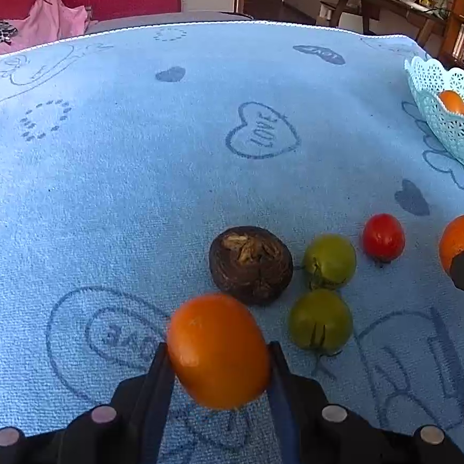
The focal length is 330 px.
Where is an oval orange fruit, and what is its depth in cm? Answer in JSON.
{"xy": [217, 347], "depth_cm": 9.7}
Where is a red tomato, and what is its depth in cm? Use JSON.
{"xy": [382, 233], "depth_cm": 16.8}
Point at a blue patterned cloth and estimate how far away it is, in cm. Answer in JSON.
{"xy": [23, 258], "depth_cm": 16.4}
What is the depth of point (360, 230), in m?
0.19
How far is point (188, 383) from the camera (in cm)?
10.0
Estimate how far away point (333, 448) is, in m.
0.07
